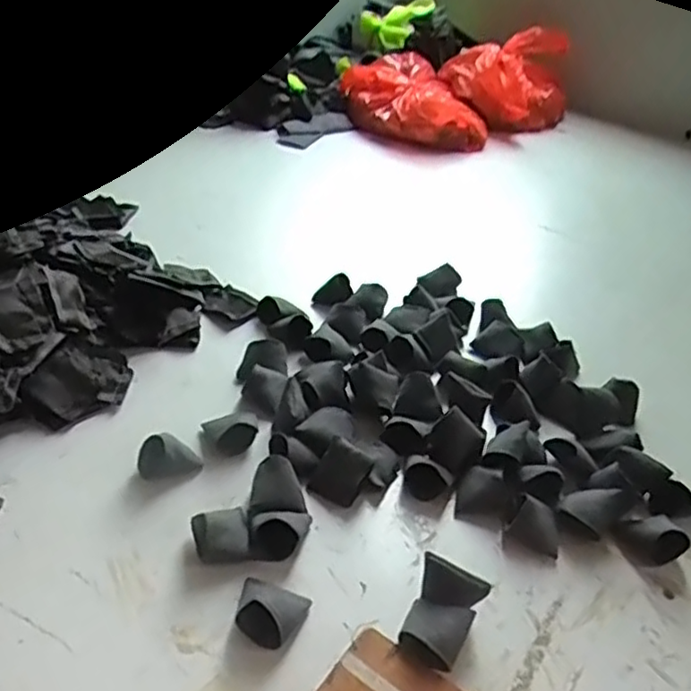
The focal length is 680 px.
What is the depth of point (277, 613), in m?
0.392
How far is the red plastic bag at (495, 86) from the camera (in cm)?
121.9
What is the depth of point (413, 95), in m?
1.093
